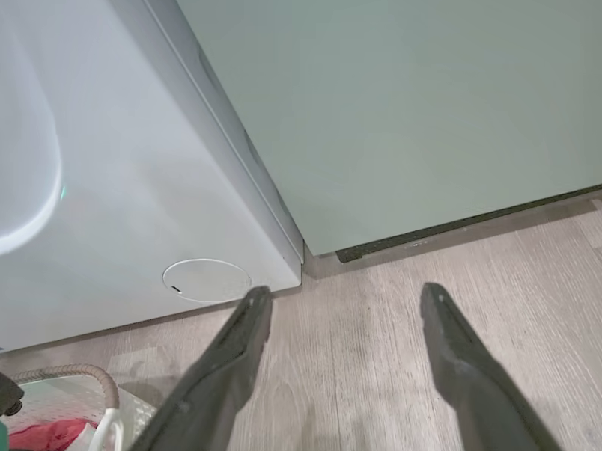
Prompt: i need the depth for the surface at (39, 194)
Use cm.
Response: about 39.1 centimetres

Prompt: What distance is the surface at (215, 137) from the camera at, in cm?
Response: about 34.0 centimetres

Prompt: How far off is the surface at (165, 326) from whoever took this picture, in cm?
Response: about 60.4 centimetres

Prompt: How far does the camera sit from the washing machine near (110, 191), in cm?
Response: about 37.0 centimetres

